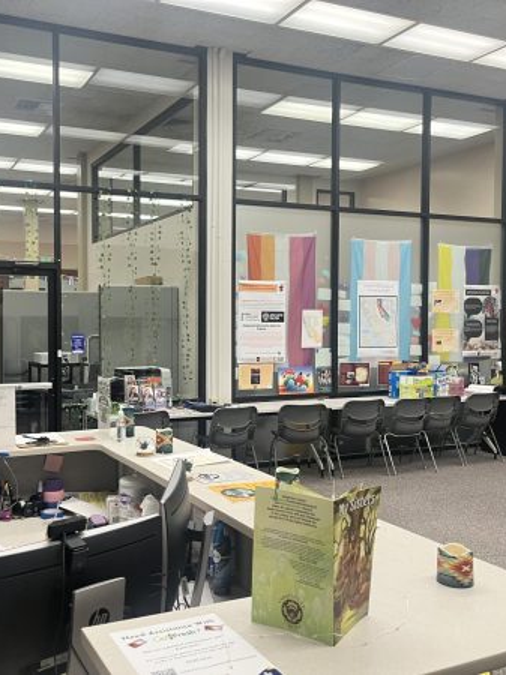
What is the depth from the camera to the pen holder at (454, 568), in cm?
170.7
